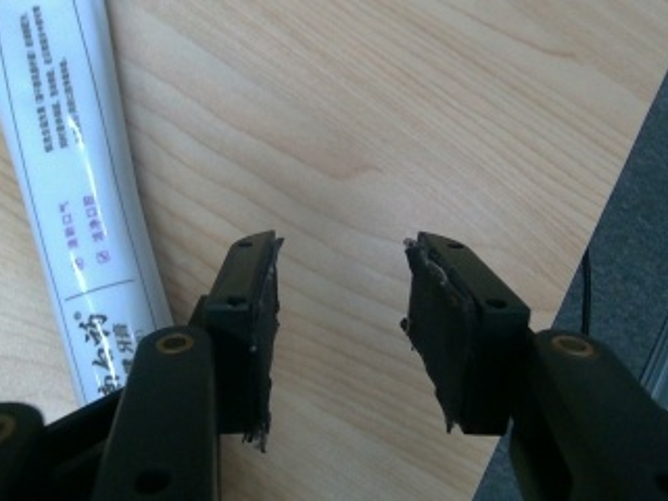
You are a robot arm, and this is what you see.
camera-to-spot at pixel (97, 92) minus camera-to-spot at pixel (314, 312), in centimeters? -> Depth difference is -2.7 cm.
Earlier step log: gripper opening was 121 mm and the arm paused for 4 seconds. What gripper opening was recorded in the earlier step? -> The recorded gripper opening was 121 mm.
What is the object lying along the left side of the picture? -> It is a white toothpaste-style tube with printed Chinese text.
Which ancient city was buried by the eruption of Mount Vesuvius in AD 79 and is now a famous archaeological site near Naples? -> Pompeii
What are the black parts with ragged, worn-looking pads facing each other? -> They are the two fingers of a gripper.
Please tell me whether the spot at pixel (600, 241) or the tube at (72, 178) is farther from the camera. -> The spot at pixel (600, 241) is further.
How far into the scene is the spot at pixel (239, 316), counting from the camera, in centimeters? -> I'd estimate 7.4 cm.
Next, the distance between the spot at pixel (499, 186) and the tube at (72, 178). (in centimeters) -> Approximately 15.3 cm.
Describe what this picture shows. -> A black two-fingered gripper is open above a light wood-grain tabletop, with a white printed tube to one side and a dark grey floor beyond the table's edge.
